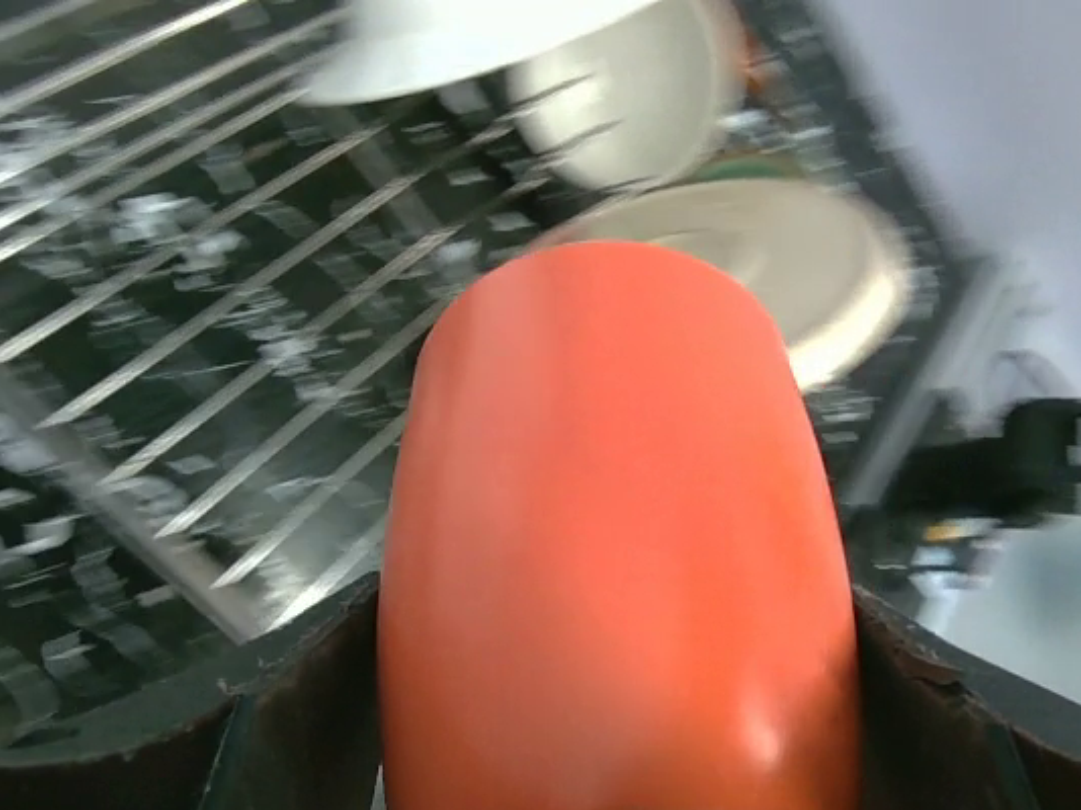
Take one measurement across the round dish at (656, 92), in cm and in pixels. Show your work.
Actual size ≈ 12.1 cm
Edges: (534, 149), (738, 59)
Size in pixels = √((738 − 534)² + (149 − 59)²) = 223 px
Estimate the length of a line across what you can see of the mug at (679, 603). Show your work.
Actual size ≈ 6.8 cm
Edges: (378, 614), (848, 597)
Size in pixels = √((848 − 378)² + (614 − 597)²) = 470 px
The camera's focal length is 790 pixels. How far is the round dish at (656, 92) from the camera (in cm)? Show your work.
Depth = focal length × actual size / size in pixels = 790 × 12.1 / 223 = 42.9 cm
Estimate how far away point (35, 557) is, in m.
0.317
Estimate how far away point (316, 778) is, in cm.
10.4
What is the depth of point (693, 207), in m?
0.415
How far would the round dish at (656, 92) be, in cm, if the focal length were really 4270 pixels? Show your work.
Depth = focal length × actual size / size in pixels = 4270 × 12.1 / 223 = 231.7 cm
